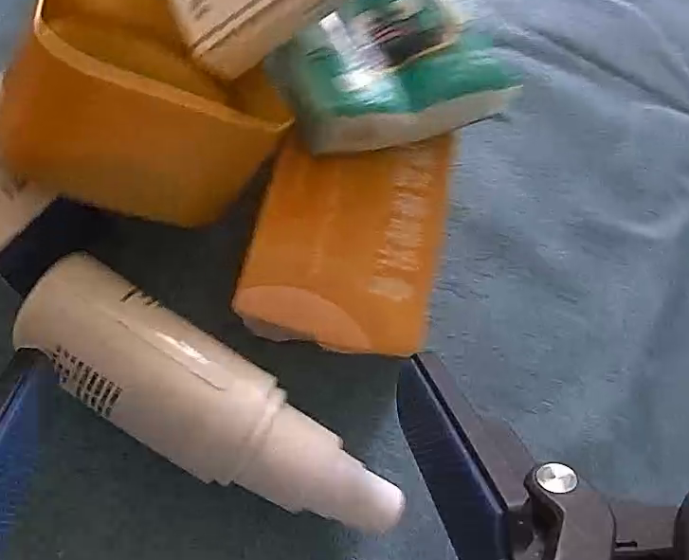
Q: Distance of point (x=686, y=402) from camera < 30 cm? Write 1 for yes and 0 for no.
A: 1
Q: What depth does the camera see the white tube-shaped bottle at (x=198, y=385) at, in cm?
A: Its depth is about 11.5 cm.
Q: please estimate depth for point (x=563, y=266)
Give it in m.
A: The camera is 0.181 m from point (x=563, y=266).
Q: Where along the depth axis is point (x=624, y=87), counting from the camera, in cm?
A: It's 21.3 cm away.
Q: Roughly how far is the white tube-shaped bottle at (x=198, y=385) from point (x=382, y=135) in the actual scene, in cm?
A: Around 7.2 cm, point to point.
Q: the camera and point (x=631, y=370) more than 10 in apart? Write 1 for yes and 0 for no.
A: 0
